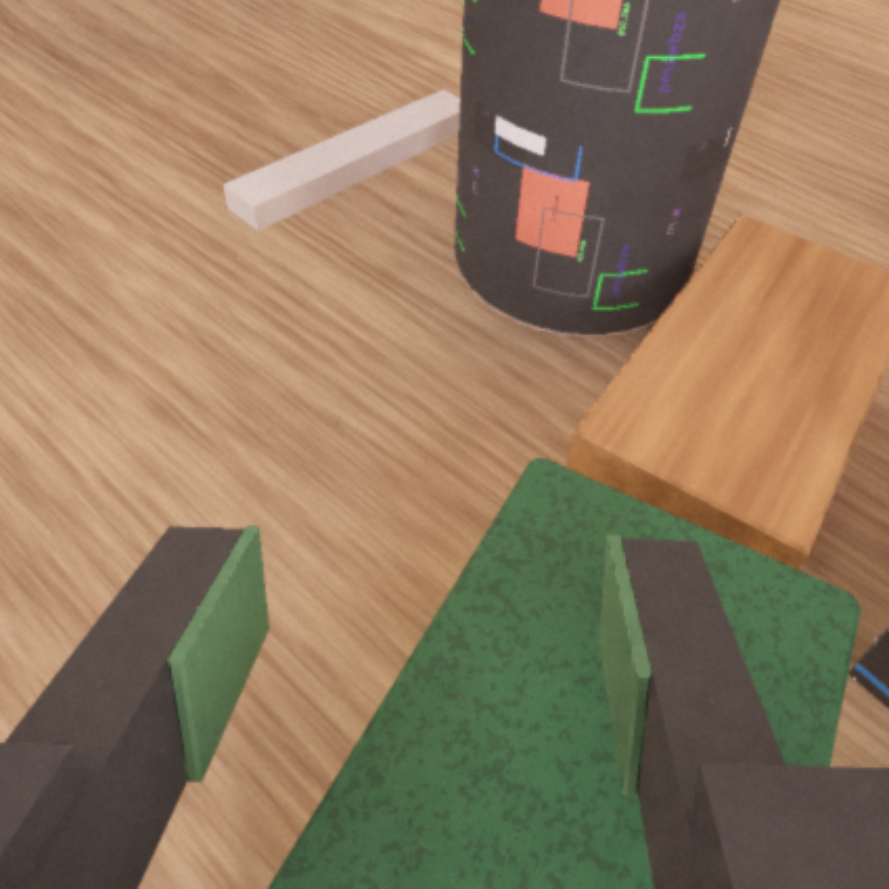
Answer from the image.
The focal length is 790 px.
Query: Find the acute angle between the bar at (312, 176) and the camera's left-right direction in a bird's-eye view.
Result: Roughly 45°
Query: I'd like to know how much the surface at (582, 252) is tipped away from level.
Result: Roughly 90°
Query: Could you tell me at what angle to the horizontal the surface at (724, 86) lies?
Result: Roughly 90°
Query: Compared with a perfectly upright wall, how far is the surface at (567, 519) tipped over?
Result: Roughly 90°
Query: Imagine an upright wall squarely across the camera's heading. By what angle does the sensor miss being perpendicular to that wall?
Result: Roughly 38°
